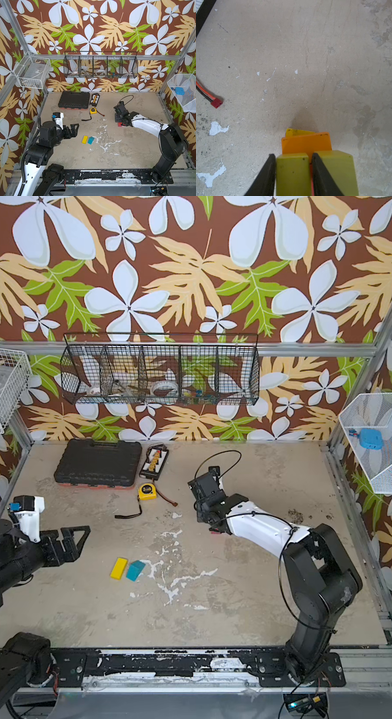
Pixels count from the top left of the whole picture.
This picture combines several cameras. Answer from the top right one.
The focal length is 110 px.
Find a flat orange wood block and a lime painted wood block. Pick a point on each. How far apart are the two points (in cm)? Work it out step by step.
Flat orange wood block: pixel (306, 142), depth ≈ 12.7 cm
Lime painted wood block: pixel (292, 175), depth ≈ 8.5 cm
Offset across the image ≈ 1.7 cm
Depth offset = 12.7 − 8.5 = 4.2 cm
Straight-line distance = √(offset across the image² + depth offset²) = √(1.7² + 4.2²) = 4.5 cm
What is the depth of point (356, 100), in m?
0.20
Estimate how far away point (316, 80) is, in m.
0.21
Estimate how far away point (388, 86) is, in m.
0.21
